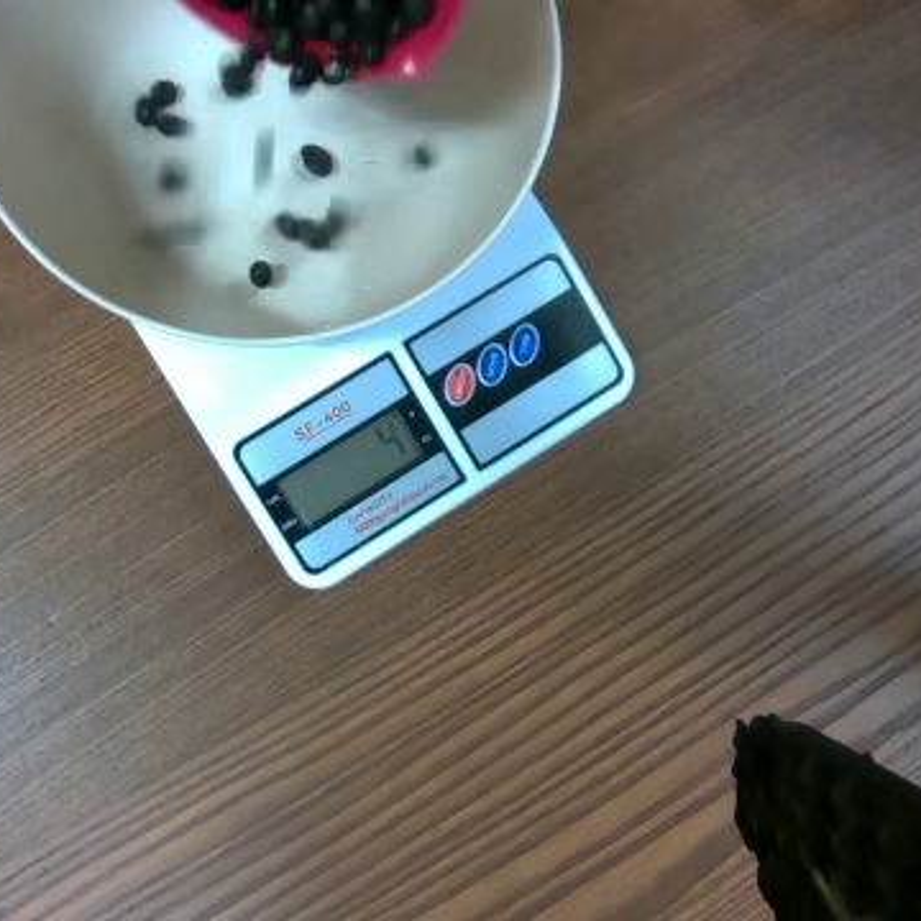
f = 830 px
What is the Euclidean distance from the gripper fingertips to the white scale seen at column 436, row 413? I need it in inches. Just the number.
8.6
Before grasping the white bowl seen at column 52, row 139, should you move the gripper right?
No.
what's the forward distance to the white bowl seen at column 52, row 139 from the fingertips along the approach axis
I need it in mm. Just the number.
209
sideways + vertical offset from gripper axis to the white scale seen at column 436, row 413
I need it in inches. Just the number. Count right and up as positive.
[0.9, -1.8]
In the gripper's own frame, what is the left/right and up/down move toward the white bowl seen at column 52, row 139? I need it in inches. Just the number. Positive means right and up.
[-4.0, 1.9]
